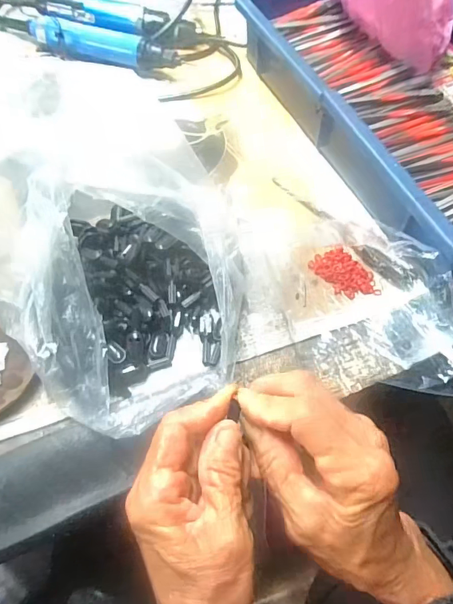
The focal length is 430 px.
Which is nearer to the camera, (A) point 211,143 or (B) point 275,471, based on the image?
(B) point 275,471

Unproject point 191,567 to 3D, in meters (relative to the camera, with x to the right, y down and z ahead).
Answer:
(-0.015, 0.114, 0.184)

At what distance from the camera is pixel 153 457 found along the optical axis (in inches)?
8.03

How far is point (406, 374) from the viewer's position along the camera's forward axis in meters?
0.347

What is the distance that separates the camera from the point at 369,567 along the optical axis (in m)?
0.200

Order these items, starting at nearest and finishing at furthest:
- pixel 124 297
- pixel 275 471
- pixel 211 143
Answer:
pixel 275 471, pixel 124 297, pixel 211 143

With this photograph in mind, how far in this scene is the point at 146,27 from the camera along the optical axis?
550 mm

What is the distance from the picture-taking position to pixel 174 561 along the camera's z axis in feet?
0.605

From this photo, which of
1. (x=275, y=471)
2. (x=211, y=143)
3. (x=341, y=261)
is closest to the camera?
(x=275, y=471)

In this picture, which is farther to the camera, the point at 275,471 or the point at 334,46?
the point at 334,46

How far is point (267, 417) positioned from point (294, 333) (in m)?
0.167

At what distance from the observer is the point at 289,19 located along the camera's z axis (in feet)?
1.688

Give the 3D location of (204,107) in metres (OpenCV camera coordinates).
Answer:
(-0.026, -0.234, 0.515)

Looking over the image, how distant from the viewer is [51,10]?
540 mm

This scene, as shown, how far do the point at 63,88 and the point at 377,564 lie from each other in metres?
0.482

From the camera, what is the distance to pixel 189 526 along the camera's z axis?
195 millimetres

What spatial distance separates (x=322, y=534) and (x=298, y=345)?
0.179 meters

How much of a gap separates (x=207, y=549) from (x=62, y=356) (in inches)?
7.22

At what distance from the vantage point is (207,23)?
598mm

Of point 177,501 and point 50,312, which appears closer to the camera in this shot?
point 177,501

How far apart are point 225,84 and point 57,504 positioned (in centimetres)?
49.0

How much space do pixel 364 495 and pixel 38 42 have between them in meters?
0.629

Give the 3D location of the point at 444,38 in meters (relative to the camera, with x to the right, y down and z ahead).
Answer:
(0.257, -0.310, 0.504)
